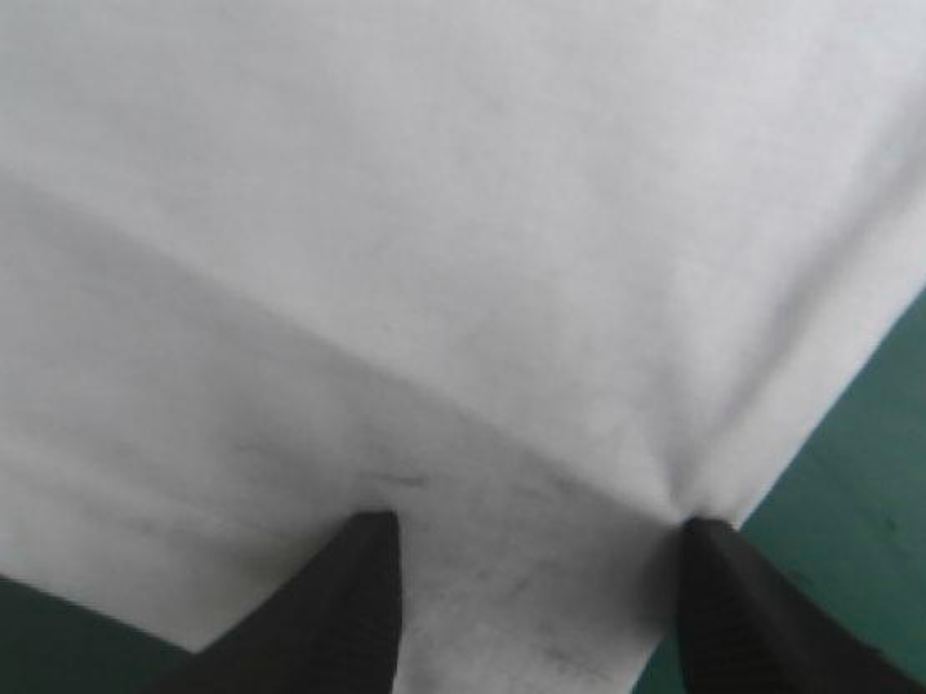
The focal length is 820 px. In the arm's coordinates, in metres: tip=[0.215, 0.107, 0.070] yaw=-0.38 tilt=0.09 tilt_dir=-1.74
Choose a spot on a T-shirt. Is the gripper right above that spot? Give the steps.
T-shirt: at (499, 251)
Going straight down, the gripper lands at: (540, 578)
Gap right in the picture ≈ -0.006 m
Gap up in the picture ≈ 0.051 m
Picture right, in the arm's axes = (cos(yaw), sin(yaw)) = (cos(-0.38), sin(-0.38)) = (0.929, -0.371)
Picture up, in the arm's axes = (-sin(yaw), cos(yaw)) = (0.371, 0.929)
Move = gap right × picture right + gap up × picture up = -0.006 × (0.929, -0.371) + 0.051 × (0.371, 0.929) = (0.013, 0.050) m
Goal = tip + move = (0.215, 0.107) + (0.013, 0.050) = (0.228, 0.157) m
Length of the move = √(0.013² + 0.050²) = 0.052 m
Lined up (within 0.02 m)? 0.052 ≥ 0.02, so no
